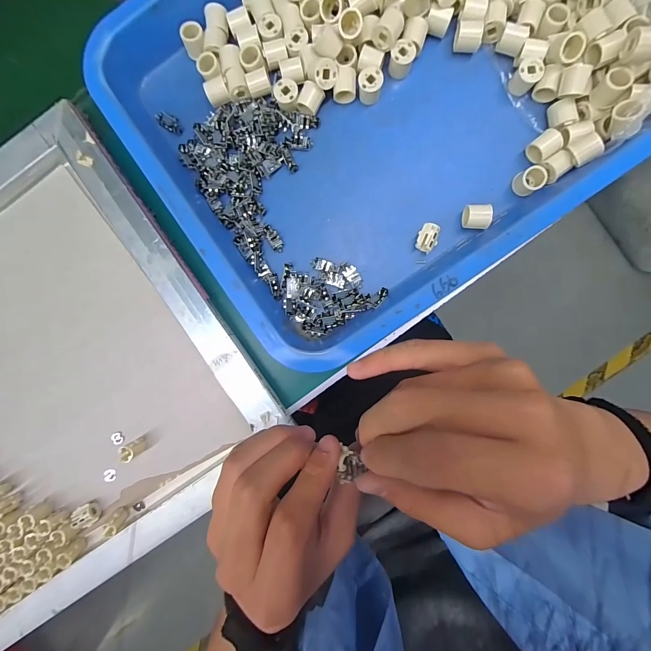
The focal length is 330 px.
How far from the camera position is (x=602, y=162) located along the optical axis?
255 mm

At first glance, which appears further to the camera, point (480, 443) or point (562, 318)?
point (562, 318)

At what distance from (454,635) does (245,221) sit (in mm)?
360

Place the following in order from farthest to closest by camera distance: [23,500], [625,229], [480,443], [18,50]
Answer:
[625,229], [18,50], [23,500], [480,443]

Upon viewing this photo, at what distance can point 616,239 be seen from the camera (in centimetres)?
97.0

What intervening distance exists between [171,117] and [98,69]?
0.057 meters

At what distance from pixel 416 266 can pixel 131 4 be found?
0.321m

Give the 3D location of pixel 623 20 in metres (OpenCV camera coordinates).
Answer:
(0.221, -0.226, 0.241)

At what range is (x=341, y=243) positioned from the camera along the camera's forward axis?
29.1 centimetres

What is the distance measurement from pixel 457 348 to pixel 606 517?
215 mm

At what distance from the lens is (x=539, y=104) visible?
0.277 meters

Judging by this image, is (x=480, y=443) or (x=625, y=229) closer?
(x=480, y=443)

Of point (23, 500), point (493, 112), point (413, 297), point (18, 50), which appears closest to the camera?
point (413, 297)

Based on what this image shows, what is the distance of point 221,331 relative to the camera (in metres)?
0.281

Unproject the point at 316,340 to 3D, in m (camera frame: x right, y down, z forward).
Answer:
(-0.008, 0.014, 0.291)

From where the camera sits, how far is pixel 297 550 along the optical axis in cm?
14.7

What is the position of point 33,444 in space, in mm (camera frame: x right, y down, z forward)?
(-290, 119, 323)

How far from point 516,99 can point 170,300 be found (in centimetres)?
34.5

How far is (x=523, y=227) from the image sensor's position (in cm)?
25.1

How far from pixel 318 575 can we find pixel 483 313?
106.9 cm

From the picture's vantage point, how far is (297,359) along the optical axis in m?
0.258

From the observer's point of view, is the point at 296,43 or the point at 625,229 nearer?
the point at 296,43

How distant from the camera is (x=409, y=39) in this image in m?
0.264
